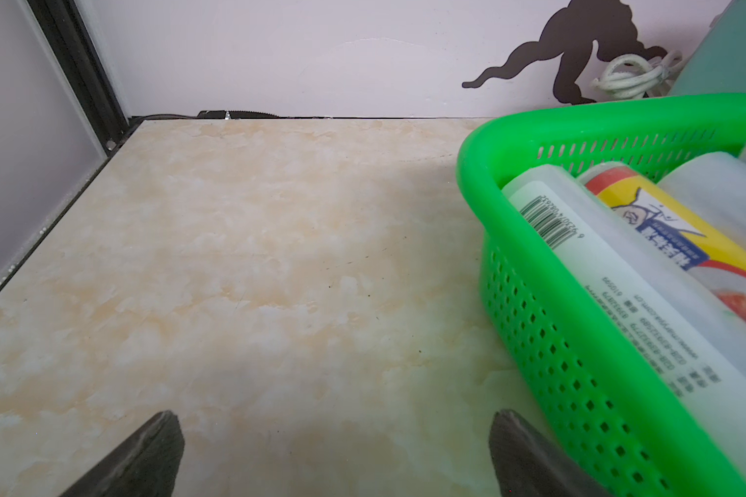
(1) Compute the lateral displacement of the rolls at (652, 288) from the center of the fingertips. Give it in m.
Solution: 0.12 m right
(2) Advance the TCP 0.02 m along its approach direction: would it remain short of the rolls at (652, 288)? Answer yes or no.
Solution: yes
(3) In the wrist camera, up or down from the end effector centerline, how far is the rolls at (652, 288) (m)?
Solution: 0.02 m up
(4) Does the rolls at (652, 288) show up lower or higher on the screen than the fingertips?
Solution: higher
